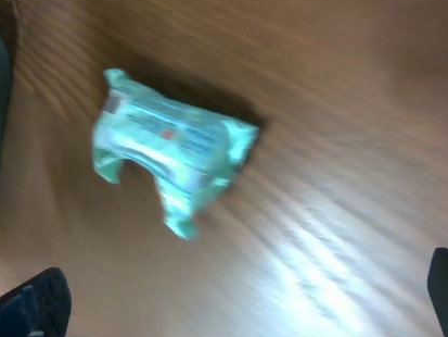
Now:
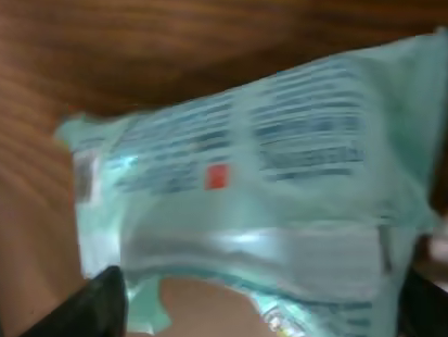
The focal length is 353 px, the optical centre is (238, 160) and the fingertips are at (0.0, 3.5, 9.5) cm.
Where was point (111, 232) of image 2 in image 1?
[116, 132]
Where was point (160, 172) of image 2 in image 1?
[148, 121]
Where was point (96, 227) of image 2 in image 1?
[110, 126]
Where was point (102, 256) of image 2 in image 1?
[108, 140]
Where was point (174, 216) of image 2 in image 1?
[145, 140]
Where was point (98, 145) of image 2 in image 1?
[128, 93]
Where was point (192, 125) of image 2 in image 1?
[168, 111]
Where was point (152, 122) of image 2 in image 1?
[155, 99]
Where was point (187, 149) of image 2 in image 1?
[162, 119]
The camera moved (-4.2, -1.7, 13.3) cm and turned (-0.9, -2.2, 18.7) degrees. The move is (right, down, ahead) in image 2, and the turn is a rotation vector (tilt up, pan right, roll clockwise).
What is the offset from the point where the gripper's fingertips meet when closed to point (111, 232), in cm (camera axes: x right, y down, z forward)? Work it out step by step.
In image 1: (116, 132)
Lens distortion: small
With the camera's turn undone = (116, 132) rotated by (0.9, 2.2, -18.7) degrees = (127, 165)
Disparity in y = 165 − 232 = -67 px
Pixels from centre = 165 − 160 = 5 px
Depth = (focal length × move down − pixels from centre × move ahead) ÷ disparity = (353 × (-1.7) − 5 × 13.3) ÷ (-67) = (-600.1 − 66.5) ÷ (-67) = -666.6 ÷ (-67) = 9.9 cm
Right of the camera = (x − centre x) × depth ÷ focal length = (111 − 238) × 9.9 ÷ 353 = -3.6 cm
Down from the camera = (y − centre y) × depth ÷ focal length = (232 − 160) × 9.9 ÷ 353 = 2.0 cm
Offset = (right, down, depth) − fingertips = (-3.6, 2.0, 9.9) − (0.0, 3.5, 9.5) = (-3.6, -1.5, 0.4) cm
If I closed now, would that point be between the fingertips? maybe
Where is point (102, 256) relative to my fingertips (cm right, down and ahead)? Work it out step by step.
In image 1: (108, 140)
Lens distortion: small
With the camera's turn undone = (108, 140) rotated by (0.9, 2.2, -18.7) degrees = (123, 175)
Disparity in y = 175 − 256 = -81 px
Pixels from centre = 175 − 160 = 15 px
Depth = (focal length × move down − pixels from centre × move ahead) ÷ disparity = (353 × (-1.7) − 15 × 13.3) ÷ (-81) = (-600.1 − 199.5) ÷ (-81) = -799.6 ÷ (-81) = 9.9 cm
Right of the camera = (x − centre x) × depth ÷ focal length = (102 − 238) × 9.9 ÷ 353 = -3.8 cm
Down from the camera = (y − centre y) × depth ÷ focal length = (256 − 160) × 9.9 ÷ 353 = 2.7 cm
Offset = (right, down, depth) − fingertips = (-3.8, 2.7, 9.9) − (0.0, 3.5, 9.5) = (-3.8, -0.8, 0.4) cm
If I closed now, would that point be between the fingertips? maybe
